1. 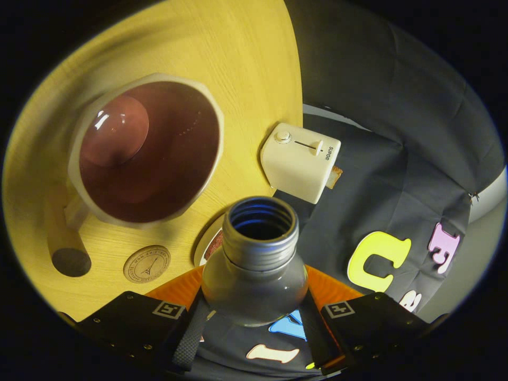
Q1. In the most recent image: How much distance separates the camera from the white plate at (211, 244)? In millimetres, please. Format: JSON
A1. {"result_mm": 293}

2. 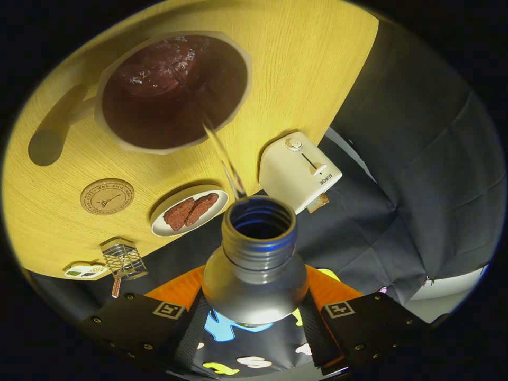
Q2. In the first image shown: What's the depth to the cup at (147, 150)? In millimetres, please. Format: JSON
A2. {"result_mm": 131}

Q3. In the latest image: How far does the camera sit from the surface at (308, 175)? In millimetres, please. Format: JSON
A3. {"result_mm": 331}

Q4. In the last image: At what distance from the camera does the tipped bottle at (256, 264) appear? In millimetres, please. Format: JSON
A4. {"result_mm": 69}

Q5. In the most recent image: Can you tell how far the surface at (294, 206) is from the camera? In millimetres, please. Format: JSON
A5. {"result_mm": 375}

